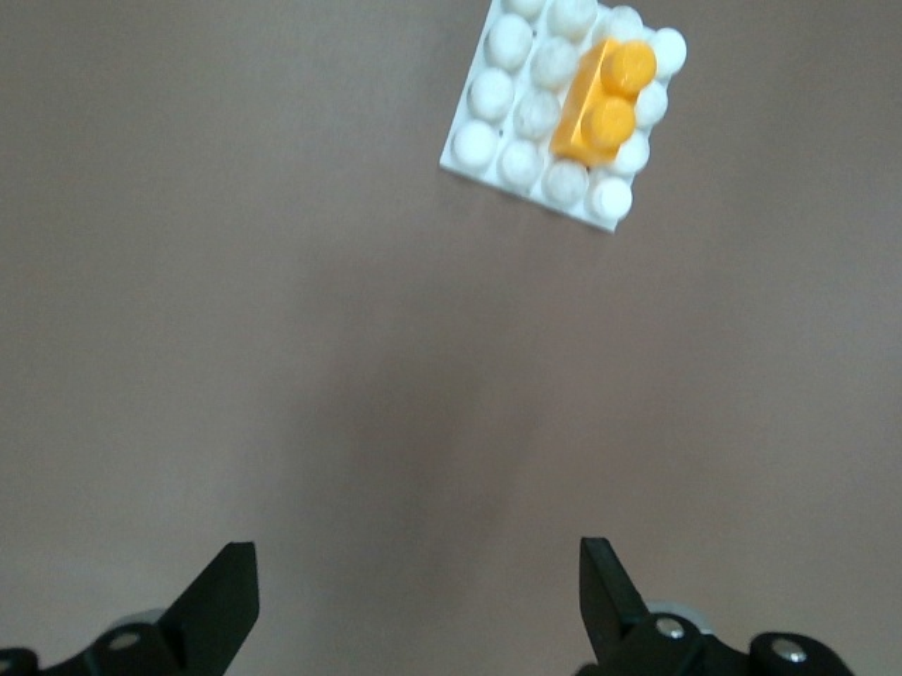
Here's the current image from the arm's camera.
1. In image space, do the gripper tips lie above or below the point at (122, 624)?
above
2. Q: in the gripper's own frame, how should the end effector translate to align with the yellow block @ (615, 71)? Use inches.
3.9 in to the right / 7.9 in up
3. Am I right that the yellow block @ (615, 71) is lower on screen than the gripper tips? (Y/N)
N
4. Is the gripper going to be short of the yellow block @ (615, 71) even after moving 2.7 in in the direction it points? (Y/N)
Y
